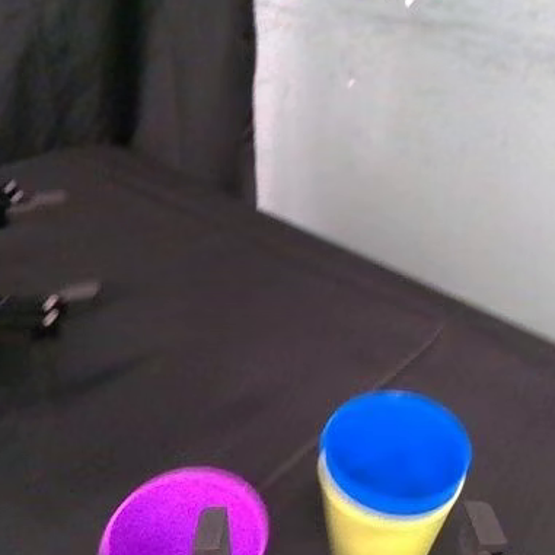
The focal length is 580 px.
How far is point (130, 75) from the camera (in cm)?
80.2
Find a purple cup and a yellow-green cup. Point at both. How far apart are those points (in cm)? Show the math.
Purple cup: pixel (149, 533), depth: about 25.3 cm
Yellow-green cup: pixel (395, 452), depth: about 28.7 cm
Offset across the image: about 11.8 cm
Depth offset = 28.7 - 25.3 = 3.4 cm
Straight-line distance = sqrt(offset across the image^2 + depth offset^2) = sqrt(11.8^2 + 3.4^2) = 12.3 cm
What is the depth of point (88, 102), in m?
0.77
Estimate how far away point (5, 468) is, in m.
0.35
